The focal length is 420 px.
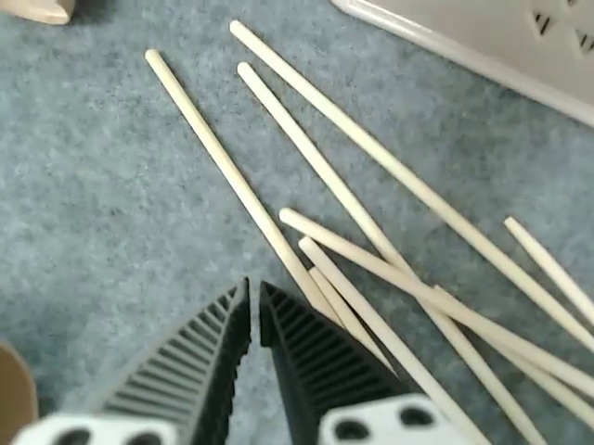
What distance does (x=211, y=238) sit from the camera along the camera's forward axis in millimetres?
172

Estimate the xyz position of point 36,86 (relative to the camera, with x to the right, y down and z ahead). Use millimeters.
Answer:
(-115, -60, 186)

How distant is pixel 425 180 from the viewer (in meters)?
0.17

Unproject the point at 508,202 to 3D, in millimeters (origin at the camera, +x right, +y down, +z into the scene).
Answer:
(85, -8, 168)

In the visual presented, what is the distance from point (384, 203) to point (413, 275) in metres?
0.03

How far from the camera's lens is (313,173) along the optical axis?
0.17 metres

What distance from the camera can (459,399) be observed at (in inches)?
6.22

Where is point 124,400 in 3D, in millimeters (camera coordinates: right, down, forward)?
(-33, 34, 81)

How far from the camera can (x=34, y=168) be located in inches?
7.10

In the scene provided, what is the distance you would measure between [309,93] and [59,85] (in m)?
0.11

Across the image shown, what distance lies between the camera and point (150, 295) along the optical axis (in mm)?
170

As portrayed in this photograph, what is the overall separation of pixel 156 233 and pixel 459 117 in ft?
0.44

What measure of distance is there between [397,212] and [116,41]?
0.472 ft

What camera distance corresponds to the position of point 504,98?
0.17 meters

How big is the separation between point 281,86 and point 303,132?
0.02 meters

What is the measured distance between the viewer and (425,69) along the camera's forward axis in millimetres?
177

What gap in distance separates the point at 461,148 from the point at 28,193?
0.599 feet

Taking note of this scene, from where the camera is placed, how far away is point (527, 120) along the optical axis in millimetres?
172
